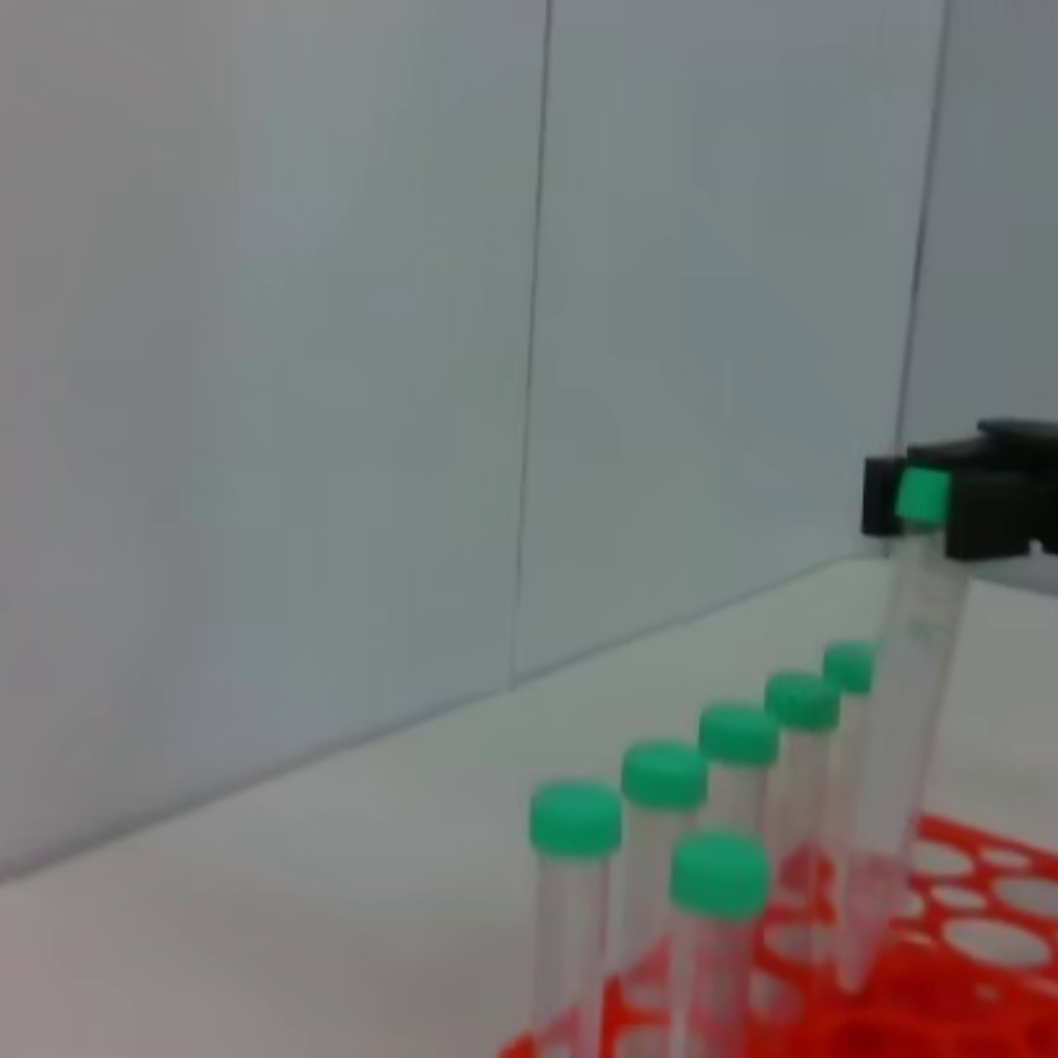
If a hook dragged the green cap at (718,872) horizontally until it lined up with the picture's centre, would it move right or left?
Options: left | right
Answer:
left
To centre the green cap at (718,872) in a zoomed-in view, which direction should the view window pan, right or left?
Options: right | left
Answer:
right
